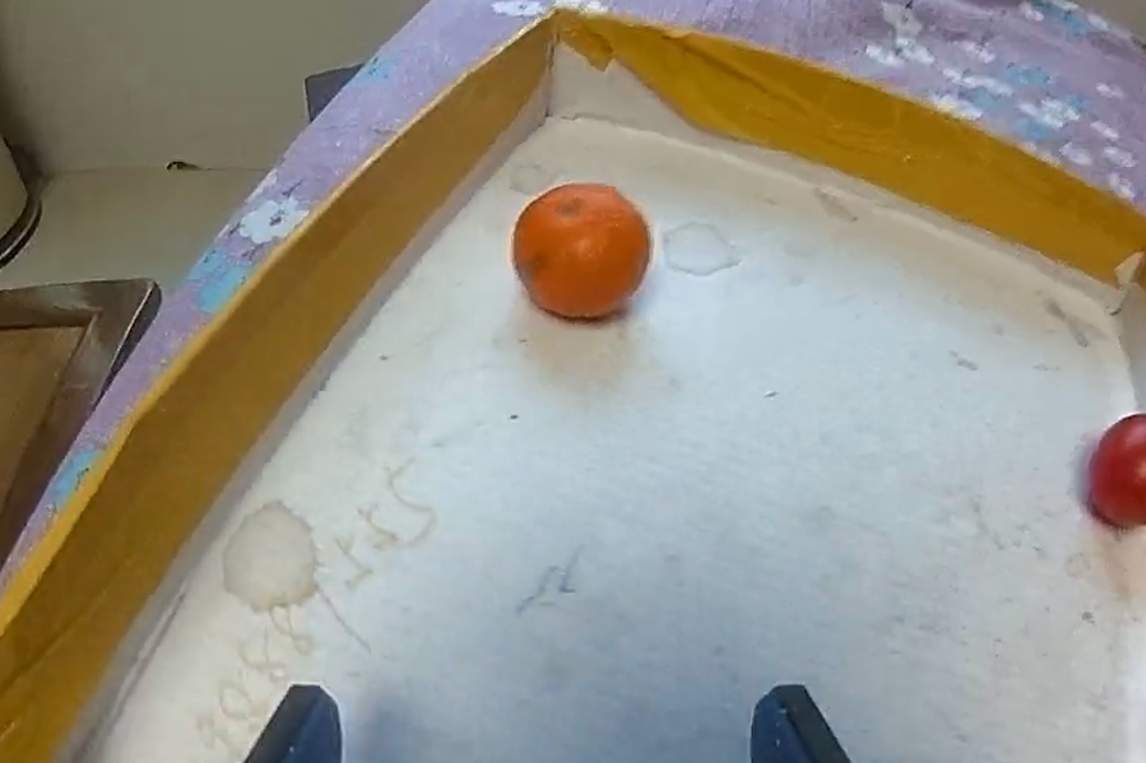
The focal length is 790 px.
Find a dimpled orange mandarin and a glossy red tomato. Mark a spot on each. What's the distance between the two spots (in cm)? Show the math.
Dimpled orange mandarin: pixel (583, 246), depth ≈ 18.1 cm
Glossy red tomato: pixel (1140, 469), depth ≈ 15.7 cm
Offset in the image plane ≈ 15.2 cm
Depth offset = 18.1 - 15.7 = 2.4 cm
Straight-line distance = sqrt(offset in the image plane^2 + depth offset^2) = sqrt(15.2^2 + 2.4^2) = 15.4 cm
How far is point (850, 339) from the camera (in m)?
0.202
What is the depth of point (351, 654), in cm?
14.7
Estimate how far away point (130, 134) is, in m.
1.446
